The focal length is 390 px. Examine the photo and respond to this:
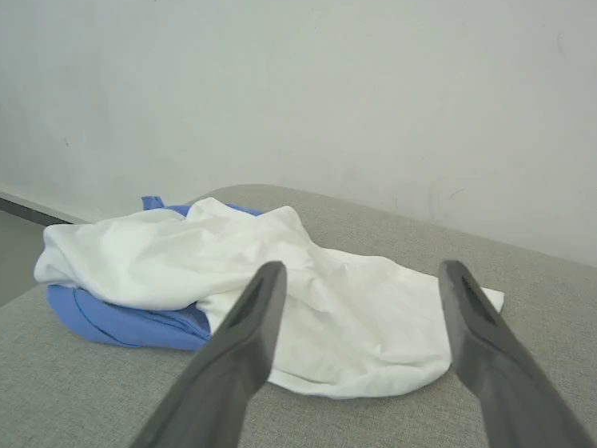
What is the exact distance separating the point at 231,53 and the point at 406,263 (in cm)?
49.5

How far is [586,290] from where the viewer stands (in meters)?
0.345

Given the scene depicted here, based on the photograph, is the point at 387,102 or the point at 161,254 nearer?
the point at 161,254

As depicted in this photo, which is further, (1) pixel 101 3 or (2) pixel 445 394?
(1) pixel 101 3

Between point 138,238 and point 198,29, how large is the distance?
0.491 metres

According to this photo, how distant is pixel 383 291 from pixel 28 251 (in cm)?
120.3

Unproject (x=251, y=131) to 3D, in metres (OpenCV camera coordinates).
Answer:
(-0.083, -0.166, 0.739)

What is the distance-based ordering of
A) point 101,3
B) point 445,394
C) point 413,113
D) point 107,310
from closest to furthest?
point 445,394
point 107,310
point 413,113
point 101,3

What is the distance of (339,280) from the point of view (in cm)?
33.5

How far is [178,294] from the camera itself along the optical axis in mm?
279

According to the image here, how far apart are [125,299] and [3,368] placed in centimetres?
9.2

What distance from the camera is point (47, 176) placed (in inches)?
43.81

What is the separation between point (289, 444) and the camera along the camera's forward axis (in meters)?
0.234

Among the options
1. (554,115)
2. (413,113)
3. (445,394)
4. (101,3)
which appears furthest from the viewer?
(101,3)

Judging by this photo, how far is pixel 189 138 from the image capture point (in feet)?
2.689

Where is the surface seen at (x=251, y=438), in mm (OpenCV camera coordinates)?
(-26, 124, 239)

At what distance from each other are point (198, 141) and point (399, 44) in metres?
0.437

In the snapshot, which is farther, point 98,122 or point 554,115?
point 98,122

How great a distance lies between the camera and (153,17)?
0.727 m

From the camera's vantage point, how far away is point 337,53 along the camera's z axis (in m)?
0.593

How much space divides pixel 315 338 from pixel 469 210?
43.4cm

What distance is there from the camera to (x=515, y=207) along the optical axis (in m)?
0.558

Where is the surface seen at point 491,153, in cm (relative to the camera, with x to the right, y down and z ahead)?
(28.1, -10.4, 54.1)
